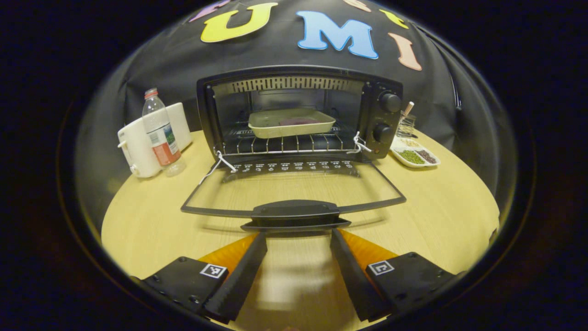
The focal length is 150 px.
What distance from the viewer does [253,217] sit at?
140 millimetres

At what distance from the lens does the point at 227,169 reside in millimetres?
290

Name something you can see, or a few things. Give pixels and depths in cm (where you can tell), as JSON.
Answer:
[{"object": "table", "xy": [151, 220]}, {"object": "door handle", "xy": [295, 214], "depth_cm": 14.1}, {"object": "oven", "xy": [298, 112]}]

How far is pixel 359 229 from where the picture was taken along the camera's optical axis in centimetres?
16.8

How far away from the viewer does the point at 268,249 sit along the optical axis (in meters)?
0.15

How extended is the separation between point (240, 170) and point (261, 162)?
1.73 inches

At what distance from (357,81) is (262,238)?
0.29 metres

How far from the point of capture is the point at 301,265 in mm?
129

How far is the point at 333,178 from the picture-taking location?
0.849 feet

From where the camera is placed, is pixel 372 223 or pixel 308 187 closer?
pixel 372 223

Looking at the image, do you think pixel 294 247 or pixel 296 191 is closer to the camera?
pixel 294 247

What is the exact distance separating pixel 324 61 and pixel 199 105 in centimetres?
49.3

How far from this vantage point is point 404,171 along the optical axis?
0.882ft

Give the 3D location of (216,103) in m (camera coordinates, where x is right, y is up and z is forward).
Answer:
(-0.138, 0.132, 0.211)

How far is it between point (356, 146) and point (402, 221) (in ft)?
0.58

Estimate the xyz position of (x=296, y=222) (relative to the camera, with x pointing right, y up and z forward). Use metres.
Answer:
(0.003, -0.063, 0.142)

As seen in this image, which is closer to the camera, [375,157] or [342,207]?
[342,207]

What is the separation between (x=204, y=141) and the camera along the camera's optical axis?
44.2cm
